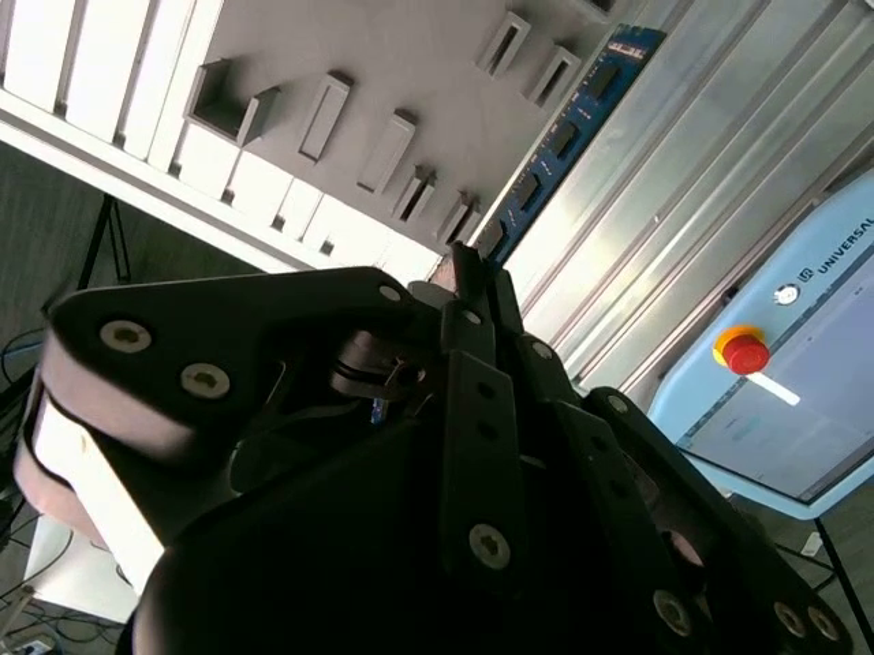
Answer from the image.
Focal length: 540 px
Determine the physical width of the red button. 2.8 cm.
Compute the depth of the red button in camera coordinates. 38.5 cm.
